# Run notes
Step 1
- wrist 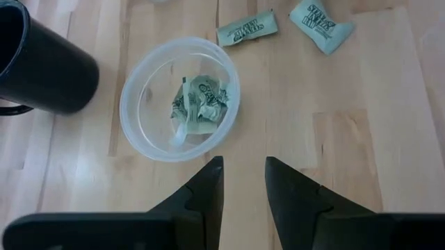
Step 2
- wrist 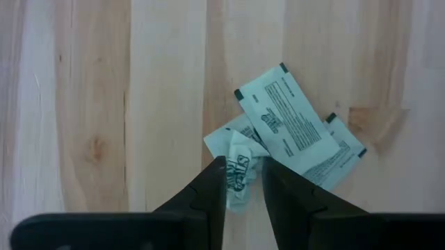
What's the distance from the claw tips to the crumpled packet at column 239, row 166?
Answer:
1.5 cm
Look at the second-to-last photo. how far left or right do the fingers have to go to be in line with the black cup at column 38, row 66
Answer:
19.0 cm to the left
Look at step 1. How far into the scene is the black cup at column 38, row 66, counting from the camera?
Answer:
21.5 cm
